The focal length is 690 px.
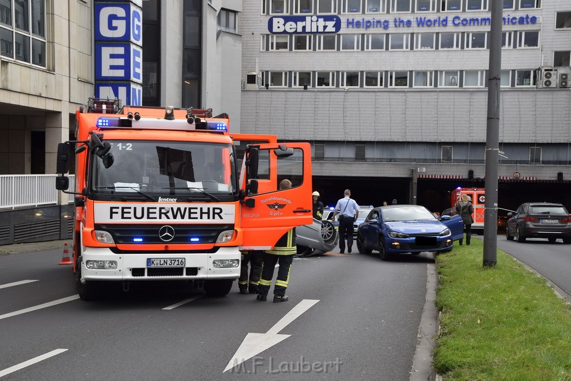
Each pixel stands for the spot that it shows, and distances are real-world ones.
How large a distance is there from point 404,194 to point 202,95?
25.7 m

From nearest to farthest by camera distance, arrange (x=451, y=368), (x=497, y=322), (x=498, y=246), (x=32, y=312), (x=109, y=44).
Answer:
1. (x=451, y=368)
2. (x=497, y=322)
3. (x=32, y=312)
4. (x=498, y=246)
5. (x=109, y=44)

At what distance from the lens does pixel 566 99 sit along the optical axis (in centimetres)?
5206

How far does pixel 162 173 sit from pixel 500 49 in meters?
6.81

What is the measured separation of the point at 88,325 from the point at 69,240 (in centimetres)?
1682

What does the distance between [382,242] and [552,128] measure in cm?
3981

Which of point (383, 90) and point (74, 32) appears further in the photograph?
point (383, 90)

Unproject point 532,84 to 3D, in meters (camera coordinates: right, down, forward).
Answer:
(18.96, -8.12, 52.97)

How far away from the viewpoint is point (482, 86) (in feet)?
175

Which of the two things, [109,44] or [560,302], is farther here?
[109,44]

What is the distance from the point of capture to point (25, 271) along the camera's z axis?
13930 mm

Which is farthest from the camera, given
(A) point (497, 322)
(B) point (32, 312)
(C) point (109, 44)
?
(C) point (109, 44)

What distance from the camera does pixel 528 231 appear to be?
83.5ft

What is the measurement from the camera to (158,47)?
3303 centimetres

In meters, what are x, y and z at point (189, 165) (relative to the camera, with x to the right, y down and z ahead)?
(-1.30, -0.33, 9.35)

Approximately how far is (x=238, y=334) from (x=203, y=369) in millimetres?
1565

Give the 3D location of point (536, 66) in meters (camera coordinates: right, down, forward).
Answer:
(19.13, -9.43, 52.59)

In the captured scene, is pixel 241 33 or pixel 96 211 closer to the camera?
pixel 96 211

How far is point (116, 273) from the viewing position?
29.0 feet

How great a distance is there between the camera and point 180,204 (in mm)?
9102

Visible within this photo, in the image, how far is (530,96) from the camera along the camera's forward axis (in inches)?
2068

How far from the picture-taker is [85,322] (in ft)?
27.3

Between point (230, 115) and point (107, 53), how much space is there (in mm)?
19484
